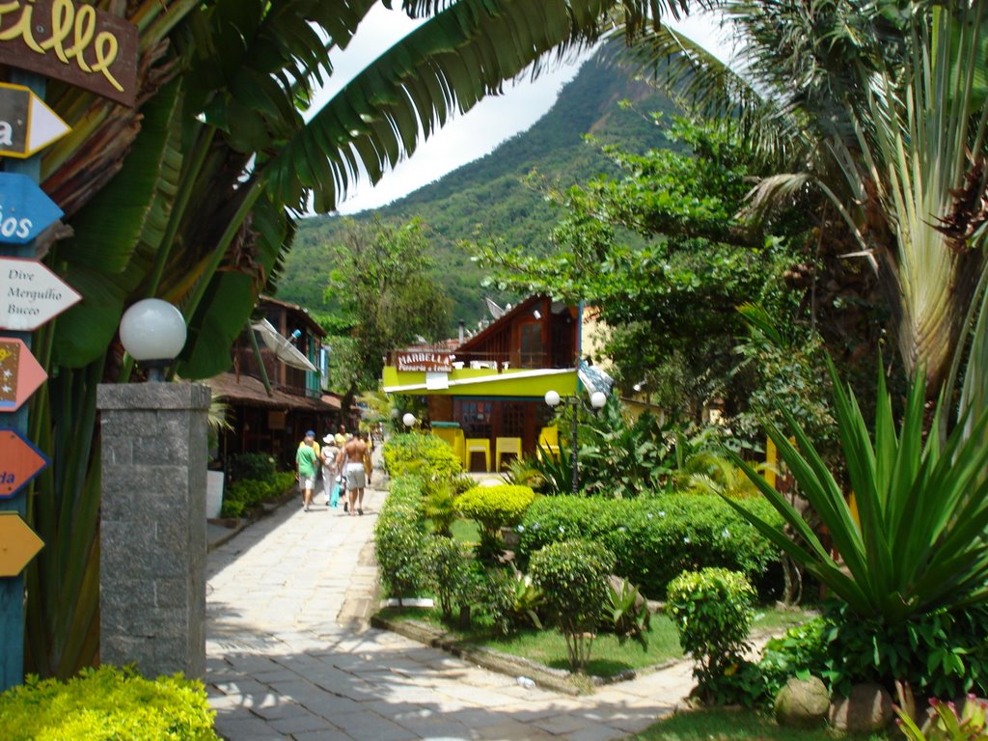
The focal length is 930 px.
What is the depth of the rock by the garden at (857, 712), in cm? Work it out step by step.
Edge pixels: (829, 713), (893, 713)
Actual size ≈ 37.0 cm
Apparent size = 893 - 829 = 64 px
Distance from the camera = focal length · actual size / apparent size = 930 · 37.0 / 64 = 537.7 cm
